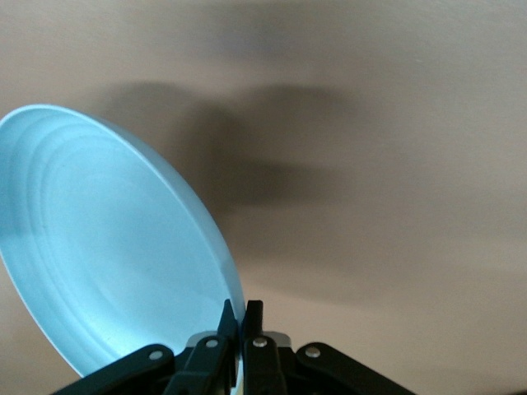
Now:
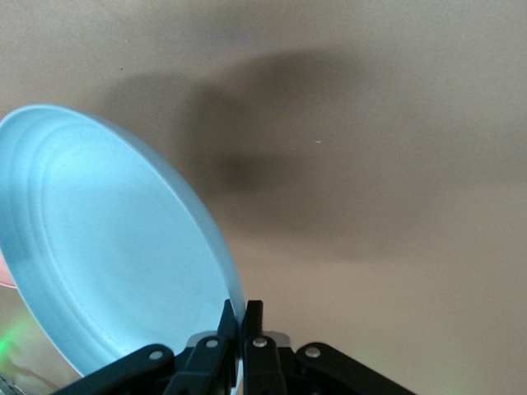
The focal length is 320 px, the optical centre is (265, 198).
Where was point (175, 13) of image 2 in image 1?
out of view
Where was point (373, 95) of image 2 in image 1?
[143, 92]
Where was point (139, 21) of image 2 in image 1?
out of view
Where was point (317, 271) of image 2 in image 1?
hidden
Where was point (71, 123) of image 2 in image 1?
moved
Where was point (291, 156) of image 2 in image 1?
hidden
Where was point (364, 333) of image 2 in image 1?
hidden
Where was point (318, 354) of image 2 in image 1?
on the gripper
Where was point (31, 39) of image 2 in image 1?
out of view
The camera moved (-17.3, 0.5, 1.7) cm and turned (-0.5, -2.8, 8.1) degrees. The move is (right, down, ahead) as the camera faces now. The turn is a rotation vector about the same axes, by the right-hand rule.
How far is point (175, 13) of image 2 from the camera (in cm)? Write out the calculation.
Match in image 1: out of view, so can't triangulate
Estimated depth ≈ 23.3 cm
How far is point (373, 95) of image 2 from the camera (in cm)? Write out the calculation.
Match in image 1: (143, 92)
Lens distortion: small
Without the rotation = (143, 92) rotated by (0.5, 2.8, -8.1) degrees = (147, 108)
Shift in x = 147 - 373 = -226 px
Pixels from centre = 147 - 265 = -118 px
Depth = (focal length * move right - pixels from centre * move ahead) / shift = (320 * (-17.3) - (-118) * 1.7) / (-226) = (-5536 - (-200.6)) / (-226) = -5335.4 / (-226) = 23.6 cm
